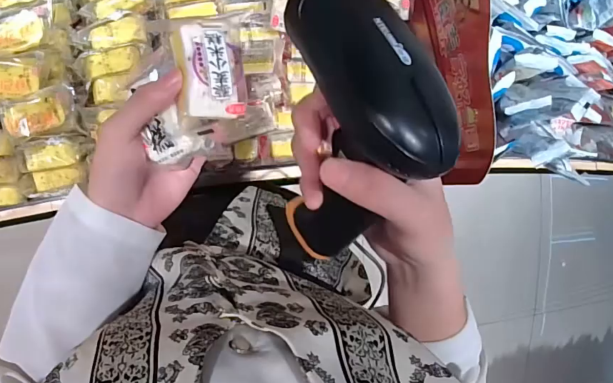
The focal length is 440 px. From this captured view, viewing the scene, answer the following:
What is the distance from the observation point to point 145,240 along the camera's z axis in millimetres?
287

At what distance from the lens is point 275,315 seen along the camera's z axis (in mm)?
229

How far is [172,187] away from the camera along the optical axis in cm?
29.1

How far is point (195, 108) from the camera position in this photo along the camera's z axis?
0.780 feet

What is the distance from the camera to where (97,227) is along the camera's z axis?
265 mm

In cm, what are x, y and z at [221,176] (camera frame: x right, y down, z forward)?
(-9.4, -1.7, 49.0)

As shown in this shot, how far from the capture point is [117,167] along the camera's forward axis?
254 millimetres

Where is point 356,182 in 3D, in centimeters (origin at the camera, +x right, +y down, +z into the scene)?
(2.3, -0.5, 20.2)

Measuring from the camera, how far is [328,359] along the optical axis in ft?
0.679

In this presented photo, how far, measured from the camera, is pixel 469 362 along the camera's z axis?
0.309 m

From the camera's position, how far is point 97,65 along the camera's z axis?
0.368 m
